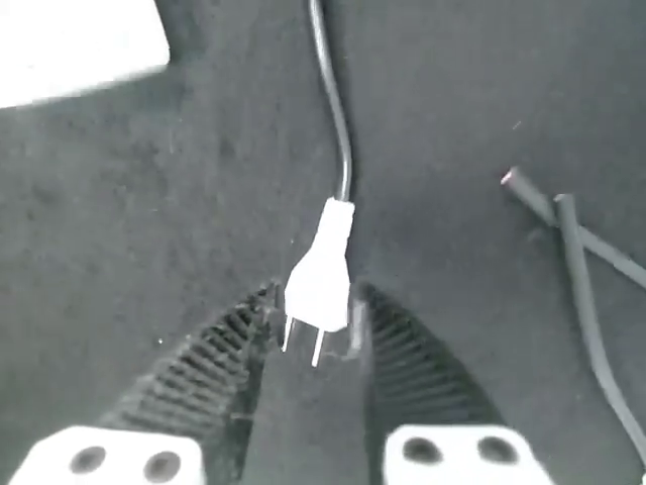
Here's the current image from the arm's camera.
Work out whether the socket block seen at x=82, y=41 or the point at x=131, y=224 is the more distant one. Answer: The point at x=131, y=224.
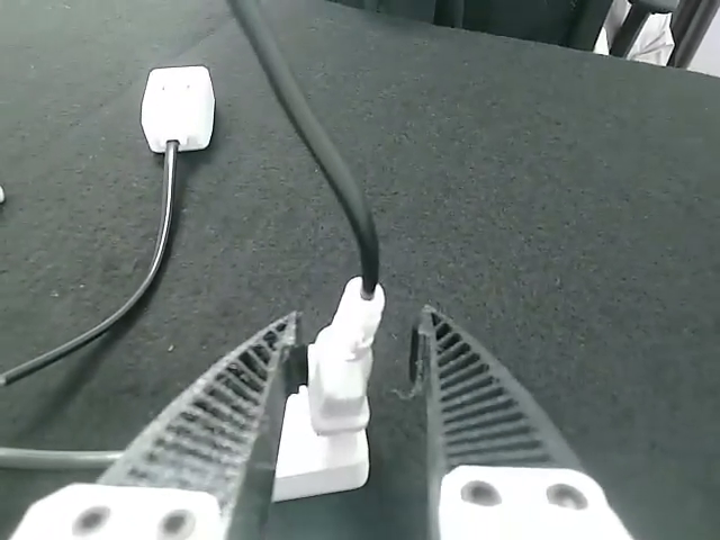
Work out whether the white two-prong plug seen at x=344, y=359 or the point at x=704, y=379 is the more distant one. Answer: The point at x=704, y=379.
